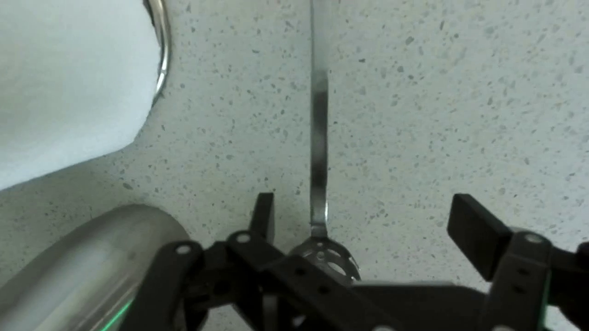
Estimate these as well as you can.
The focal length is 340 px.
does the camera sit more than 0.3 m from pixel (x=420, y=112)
No

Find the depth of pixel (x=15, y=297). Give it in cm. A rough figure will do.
Roughly 16 cm from the viewpoint.

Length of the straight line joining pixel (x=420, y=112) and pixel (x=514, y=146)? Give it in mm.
Best guess: 60 mm.

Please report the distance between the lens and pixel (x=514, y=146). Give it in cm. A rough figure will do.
Somewhere near 20 cm.

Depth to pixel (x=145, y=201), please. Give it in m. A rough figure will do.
About 0.24 m.

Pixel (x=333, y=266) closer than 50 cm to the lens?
Yes

